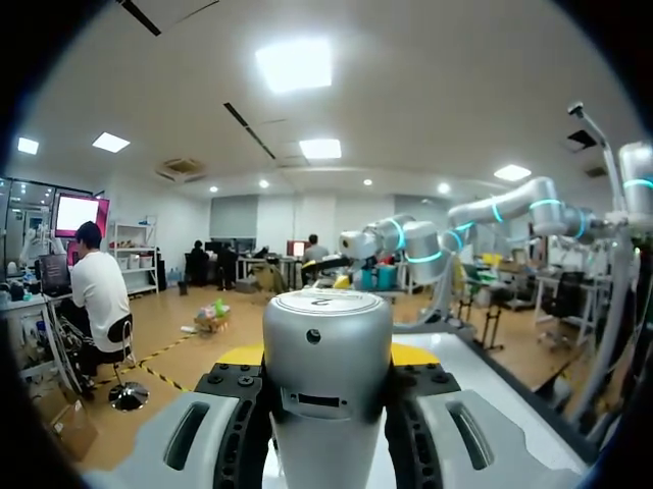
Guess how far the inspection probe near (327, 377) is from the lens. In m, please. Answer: I'd say 0.06 meters.
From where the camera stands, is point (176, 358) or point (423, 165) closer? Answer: I'd say point (176, 358).
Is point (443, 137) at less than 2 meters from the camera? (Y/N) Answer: N
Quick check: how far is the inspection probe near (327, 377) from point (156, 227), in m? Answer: That's roughly 5.32 meters.
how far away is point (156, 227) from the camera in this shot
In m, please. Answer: Around 3.64 meters.
